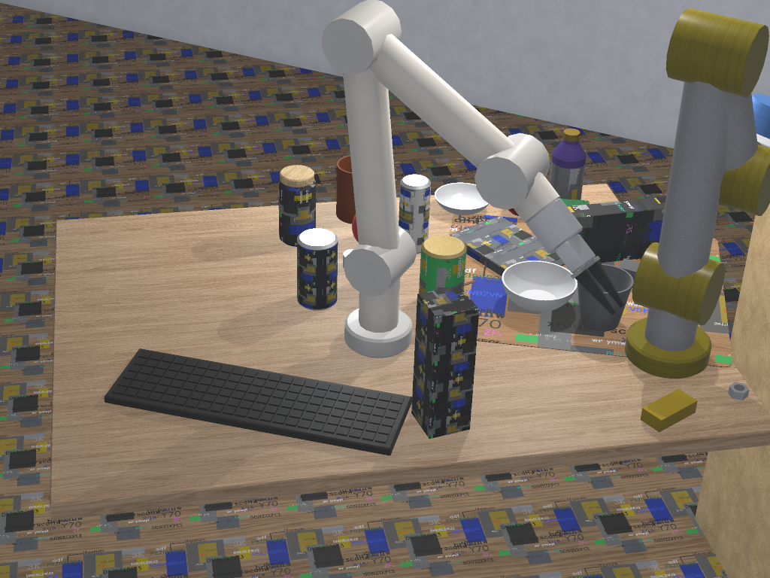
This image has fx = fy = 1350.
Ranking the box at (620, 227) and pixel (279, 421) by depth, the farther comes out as the box at (620, 227).
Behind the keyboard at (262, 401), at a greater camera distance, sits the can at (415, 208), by 0.35 meters.
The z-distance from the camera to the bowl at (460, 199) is 2.55 meters.
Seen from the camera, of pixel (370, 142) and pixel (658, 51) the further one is pixel (658, 51).
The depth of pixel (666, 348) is 2.09 meters.
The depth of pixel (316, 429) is 1.93 meters.
